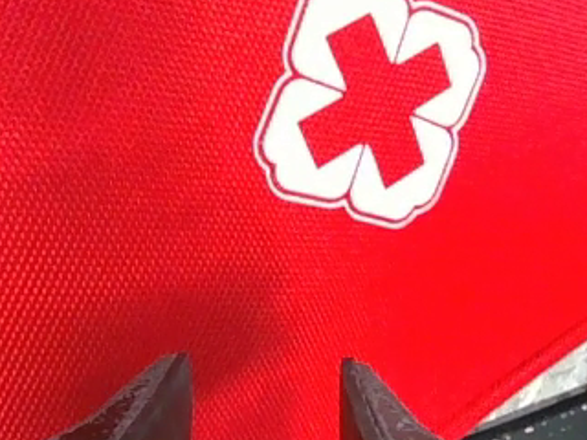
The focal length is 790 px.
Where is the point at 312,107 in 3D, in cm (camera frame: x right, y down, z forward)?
(0.4, -2.5, 18.0)

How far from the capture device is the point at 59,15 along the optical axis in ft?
0.50

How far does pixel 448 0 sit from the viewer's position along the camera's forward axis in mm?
194

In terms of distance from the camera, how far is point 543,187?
0.23m

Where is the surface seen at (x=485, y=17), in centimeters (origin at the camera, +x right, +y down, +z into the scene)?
(4.8, -5.0, 20.1)

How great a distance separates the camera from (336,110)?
0.18 metres

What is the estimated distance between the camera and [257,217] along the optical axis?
7.04 inches

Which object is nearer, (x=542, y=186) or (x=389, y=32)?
(x=389, y=32)

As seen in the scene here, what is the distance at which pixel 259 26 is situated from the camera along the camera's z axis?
0.566 ft

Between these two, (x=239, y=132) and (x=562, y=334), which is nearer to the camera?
(x=239, y=132)

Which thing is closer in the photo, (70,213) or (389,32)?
(70,213)

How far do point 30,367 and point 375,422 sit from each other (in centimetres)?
8.5

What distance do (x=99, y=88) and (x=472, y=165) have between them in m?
0.10

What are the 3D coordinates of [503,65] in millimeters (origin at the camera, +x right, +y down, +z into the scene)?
(54, -40, 207)

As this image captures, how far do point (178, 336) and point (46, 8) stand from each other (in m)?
0.07

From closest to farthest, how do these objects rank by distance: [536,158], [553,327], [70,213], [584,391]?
[70,213]
[536,158]
[553,327]
[584,391]

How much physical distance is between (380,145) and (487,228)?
1.80 inches

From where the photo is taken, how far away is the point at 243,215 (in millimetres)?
177

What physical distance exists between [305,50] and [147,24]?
3.6 centimetres

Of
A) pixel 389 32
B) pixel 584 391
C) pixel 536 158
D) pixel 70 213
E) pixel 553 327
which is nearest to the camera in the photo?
pixel 70 213

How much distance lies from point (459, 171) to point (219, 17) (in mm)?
76

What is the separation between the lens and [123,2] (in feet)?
0.52

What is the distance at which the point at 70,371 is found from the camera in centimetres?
16.4
